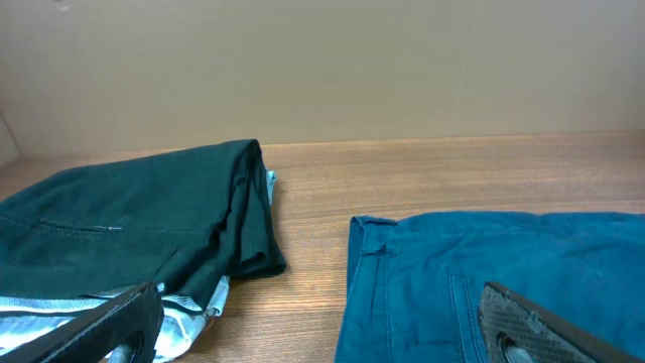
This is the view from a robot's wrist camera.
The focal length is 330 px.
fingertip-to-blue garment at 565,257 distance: 13.2 inches
